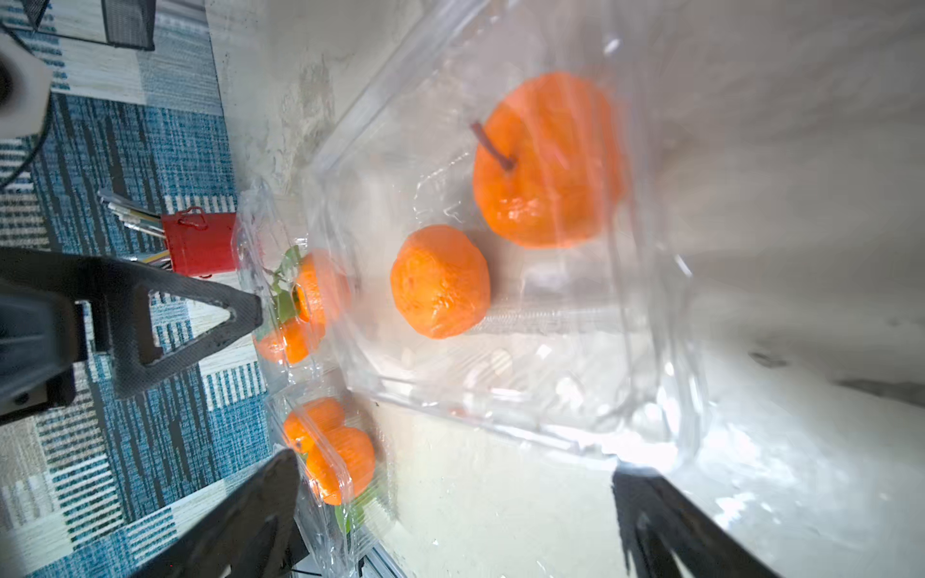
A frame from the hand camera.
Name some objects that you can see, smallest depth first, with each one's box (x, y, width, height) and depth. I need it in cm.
- green leaf: [335, 501, 30, 33]; 28.0 cm
- green leaf: [273, 290, 24, 35]; 28.2 cm
- blue patchwork rug: [0, 0, 269, 577]; 55.3 cm

